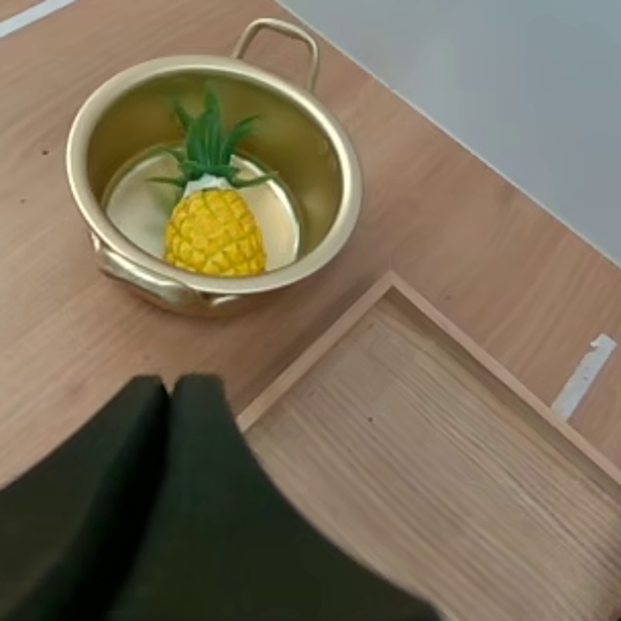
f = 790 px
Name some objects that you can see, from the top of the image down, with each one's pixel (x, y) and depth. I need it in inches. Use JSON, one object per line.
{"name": "gold metal pot", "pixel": [119, 137], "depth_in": 18.7}
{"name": "yellow toy pineapple", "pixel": [210, 229], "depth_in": 16.8}

